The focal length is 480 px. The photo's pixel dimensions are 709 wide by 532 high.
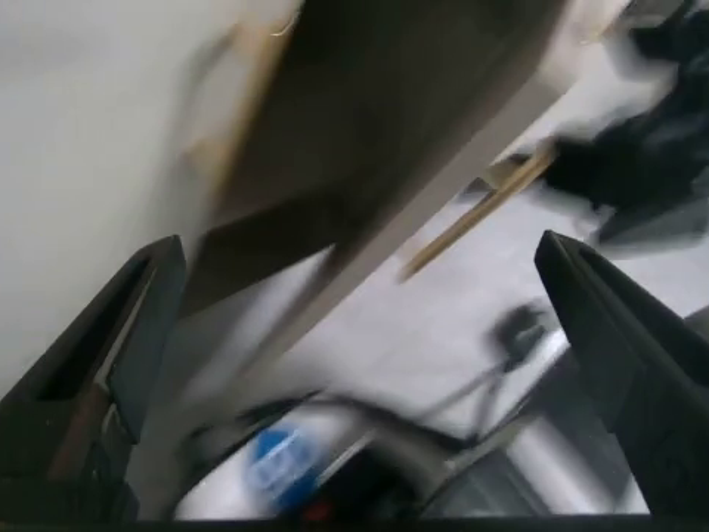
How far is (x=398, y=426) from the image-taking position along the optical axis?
692mm

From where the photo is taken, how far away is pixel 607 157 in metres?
0.305

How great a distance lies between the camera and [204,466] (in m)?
0.565

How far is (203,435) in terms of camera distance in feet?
1.961

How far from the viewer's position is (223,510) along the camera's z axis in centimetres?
52.3

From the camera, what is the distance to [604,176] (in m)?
0.307

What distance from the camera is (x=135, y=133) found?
27.7cm

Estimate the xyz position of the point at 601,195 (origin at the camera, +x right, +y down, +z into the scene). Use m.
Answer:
(0.155, -0.044, 0.310)

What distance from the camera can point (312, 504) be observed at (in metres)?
0.578

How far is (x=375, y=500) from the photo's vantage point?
24.67 inches
